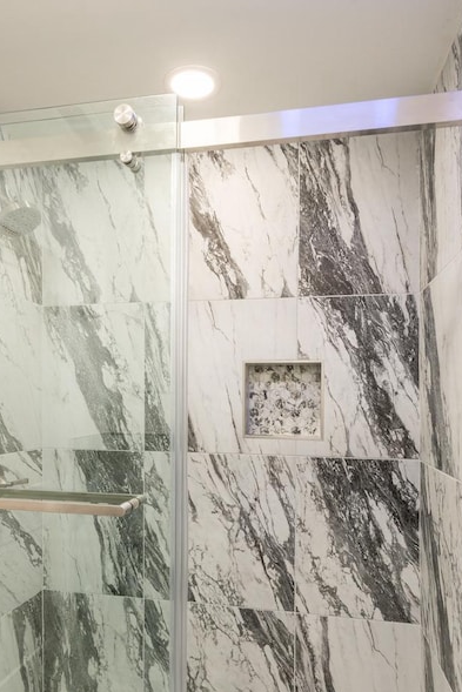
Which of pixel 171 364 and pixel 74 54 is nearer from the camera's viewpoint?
pixel 171 364

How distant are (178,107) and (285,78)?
65cm

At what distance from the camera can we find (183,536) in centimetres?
119

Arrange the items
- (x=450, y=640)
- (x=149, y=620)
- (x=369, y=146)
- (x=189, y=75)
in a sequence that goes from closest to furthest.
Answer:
(x=149, y=620) < (x=450, y=640) < (x=189, y=75) < (x=369, y=146)

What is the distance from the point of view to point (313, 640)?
6.07 feet

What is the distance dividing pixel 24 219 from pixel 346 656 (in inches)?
70.2

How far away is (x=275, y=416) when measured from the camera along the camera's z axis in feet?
6.65

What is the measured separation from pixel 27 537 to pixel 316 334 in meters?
1.22

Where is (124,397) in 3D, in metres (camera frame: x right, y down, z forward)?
(-0.25, 0.13, 1.22)

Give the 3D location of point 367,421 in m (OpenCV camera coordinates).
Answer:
(0.49, 0.28, 1.93)

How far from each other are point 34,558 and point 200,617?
94 cm

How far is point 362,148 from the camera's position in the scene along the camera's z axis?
6.77 ft

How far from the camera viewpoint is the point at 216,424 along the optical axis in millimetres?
2015

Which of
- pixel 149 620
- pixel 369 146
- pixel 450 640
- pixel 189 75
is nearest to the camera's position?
pixel 149 620

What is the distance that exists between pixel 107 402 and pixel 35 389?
0.20 m

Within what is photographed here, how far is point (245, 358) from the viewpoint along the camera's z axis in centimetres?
203

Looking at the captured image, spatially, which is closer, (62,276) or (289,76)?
(62,276)

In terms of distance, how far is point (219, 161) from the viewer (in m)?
2.15

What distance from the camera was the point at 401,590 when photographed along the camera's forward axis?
6.01ft

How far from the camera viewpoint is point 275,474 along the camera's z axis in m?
1.95

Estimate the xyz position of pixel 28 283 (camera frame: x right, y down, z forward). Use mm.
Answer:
(-497, -147, 1303)

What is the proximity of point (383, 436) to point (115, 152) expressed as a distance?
4.21ft
